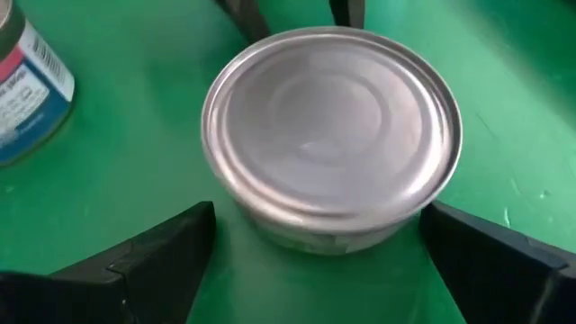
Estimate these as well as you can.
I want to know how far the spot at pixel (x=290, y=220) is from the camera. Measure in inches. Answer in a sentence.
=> The camera sees the spot at pixel (x=290, y=220) at a depth of 3.2 in.
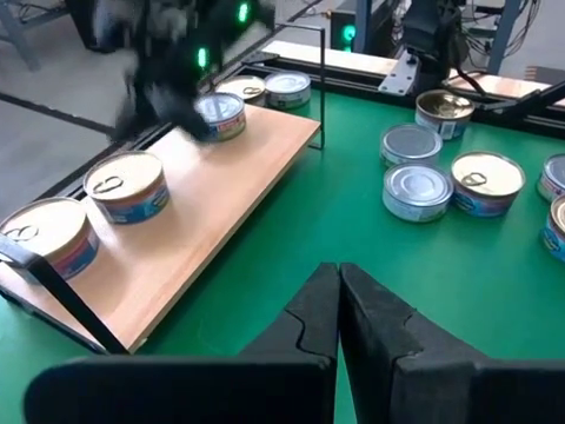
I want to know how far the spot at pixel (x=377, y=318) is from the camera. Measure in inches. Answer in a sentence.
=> The camera sees the spot at pixel (x=377, y=318) at a depth of 2.8 in.
